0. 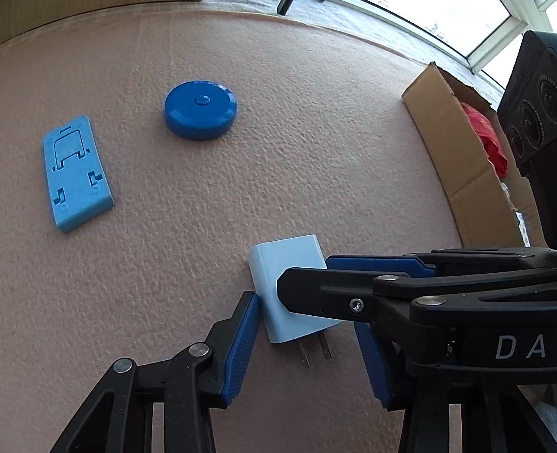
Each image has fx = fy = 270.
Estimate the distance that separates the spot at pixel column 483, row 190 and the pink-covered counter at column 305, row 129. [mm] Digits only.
165
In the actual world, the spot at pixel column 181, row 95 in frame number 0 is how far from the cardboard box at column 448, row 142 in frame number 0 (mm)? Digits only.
243
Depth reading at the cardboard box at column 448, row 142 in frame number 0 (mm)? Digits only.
217
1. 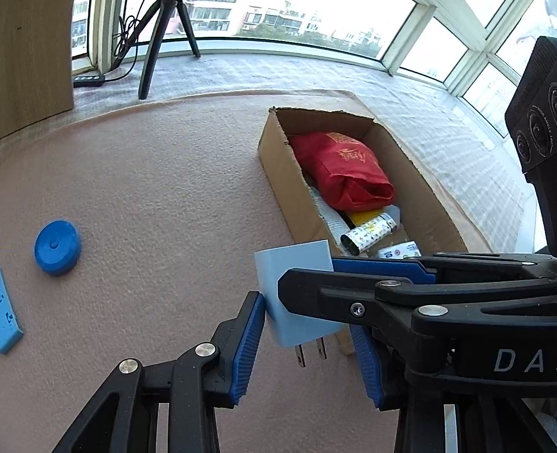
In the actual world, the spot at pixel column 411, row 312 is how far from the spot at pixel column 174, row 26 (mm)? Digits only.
604
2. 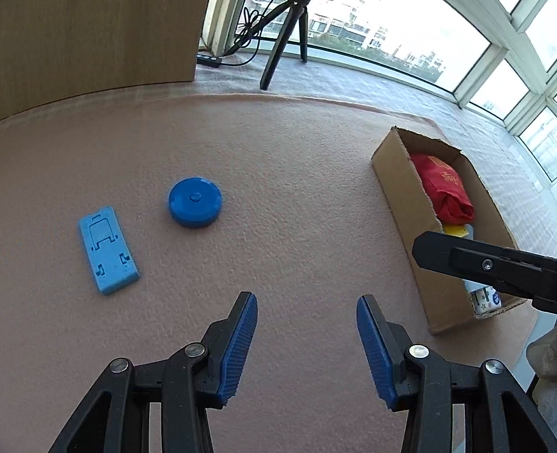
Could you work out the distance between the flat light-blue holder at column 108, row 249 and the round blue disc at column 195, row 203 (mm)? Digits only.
89
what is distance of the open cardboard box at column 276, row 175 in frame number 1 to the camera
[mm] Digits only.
276
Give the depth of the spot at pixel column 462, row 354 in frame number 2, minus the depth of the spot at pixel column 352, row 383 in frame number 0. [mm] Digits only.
100
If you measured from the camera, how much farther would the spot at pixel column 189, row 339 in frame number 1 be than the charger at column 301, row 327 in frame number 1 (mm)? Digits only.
71
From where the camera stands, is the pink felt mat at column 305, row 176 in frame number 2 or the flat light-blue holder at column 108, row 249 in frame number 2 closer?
flat light-blue holder
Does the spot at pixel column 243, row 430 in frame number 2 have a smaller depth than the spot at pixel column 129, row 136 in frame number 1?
Yes.
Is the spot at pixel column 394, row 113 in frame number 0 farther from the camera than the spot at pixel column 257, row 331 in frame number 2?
Yes.
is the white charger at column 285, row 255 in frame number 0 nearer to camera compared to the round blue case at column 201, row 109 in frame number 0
Yes.
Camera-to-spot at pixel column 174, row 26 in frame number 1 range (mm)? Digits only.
400
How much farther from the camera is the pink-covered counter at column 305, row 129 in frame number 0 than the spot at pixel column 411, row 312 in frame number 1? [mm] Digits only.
134
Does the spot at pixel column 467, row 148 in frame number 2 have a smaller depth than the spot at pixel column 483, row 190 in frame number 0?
No.
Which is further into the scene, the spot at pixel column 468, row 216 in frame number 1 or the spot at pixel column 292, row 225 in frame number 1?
spot at pixel column 468, row 216 in frame number 1
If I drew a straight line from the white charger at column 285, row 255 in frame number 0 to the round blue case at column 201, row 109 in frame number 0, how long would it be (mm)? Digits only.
108
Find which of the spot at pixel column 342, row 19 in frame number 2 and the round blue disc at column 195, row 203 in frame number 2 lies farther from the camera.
spot at pixel column 342, row 19 in frame number 2
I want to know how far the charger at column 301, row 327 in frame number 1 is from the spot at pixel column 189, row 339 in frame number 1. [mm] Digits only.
115
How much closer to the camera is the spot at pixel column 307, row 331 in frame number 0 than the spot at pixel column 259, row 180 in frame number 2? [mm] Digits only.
168
